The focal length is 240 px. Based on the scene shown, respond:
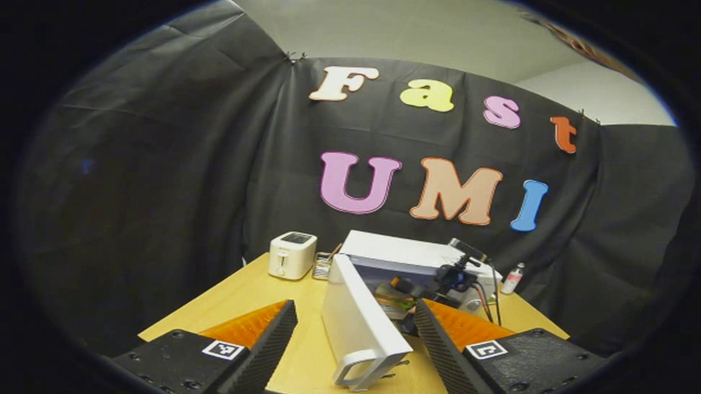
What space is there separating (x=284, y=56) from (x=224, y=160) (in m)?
0.65

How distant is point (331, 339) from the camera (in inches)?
16.99

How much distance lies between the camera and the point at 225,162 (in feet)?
2.61

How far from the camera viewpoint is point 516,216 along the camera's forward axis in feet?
2.58

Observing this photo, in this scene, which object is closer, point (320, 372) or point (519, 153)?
point (320, 372)

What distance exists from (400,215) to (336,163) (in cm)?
34.1

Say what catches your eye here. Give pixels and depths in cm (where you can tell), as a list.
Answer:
- white box-shaped microwave oven (411, 256): 63.5 cm
- white swung-out door (357, 317)

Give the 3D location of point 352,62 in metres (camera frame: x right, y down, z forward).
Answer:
(0.003, -0.662, 0.831)

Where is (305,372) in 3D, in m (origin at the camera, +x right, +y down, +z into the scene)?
(-0.096, 0.395, 0.325)

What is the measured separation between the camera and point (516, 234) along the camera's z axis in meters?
0.80

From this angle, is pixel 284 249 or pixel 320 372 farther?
pixel 284 249

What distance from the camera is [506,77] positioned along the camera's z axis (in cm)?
83.2

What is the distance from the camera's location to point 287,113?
2.936ft

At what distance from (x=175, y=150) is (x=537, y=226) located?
1.43 metres

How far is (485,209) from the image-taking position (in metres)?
0.82

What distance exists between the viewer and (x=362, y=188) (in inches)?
35.27

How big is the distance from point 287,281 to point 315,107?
31.01 inches
